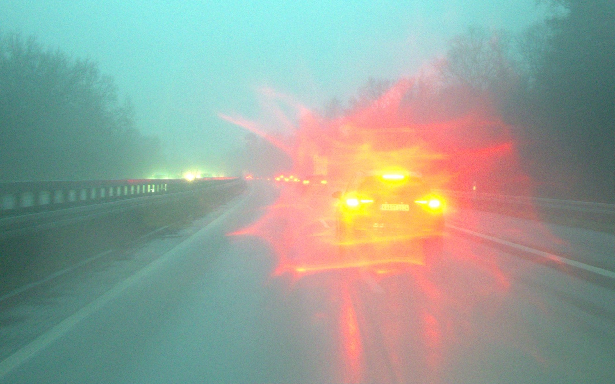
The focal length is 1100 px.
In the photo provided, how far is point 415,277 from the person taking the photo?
18073 millimetres

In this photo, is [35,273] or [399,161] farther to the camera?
[399,161]

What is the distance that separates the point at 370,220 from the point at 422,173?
1160mm

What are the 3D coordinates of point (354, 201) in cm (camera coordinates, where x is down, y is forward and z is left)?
(21, 1802, -81)

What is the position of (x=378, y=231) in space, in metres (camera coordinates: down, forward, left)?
(0.71, 17.94, -1.19)

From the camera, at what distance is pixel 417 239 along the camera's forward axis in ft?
58.7

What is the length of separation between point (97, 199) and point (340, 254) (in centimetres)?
859

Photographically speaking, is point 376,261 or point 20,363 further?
point 376,261

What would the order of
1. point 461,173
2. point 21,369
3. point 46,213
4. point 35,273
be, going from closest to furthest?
point 21,369 < point 35,273 < point 461,173 < point 46,213

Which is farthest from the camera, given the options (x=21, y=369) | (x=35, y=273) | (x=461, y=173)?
(x=461, y=173)

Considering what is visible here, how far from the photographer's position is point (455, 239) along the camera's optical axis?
1794cm

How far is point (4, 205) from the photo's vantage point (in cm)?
1681

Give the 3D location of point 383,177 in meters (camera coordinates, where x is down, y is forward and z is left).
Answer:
(-0.18, 18.09, -1.29)

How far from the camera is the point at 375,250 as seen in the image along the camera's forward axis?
1794 centimetres

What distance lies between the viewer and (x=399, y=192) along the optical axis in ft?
59.0

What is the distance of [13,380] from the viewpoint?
27.5ft

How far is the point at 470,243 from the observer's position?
1804 cm

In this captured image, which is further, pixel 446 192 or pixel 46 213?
pixel 46 213

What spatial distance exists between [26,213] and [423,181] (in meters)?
6.58

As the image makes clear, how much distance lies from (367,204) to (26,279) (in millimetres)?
6195

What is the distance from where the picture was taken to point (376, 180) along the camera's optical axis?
59.2ft

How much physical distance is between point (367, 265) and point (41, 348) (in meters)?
8.96

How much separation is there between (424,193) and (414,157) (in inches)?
23.6
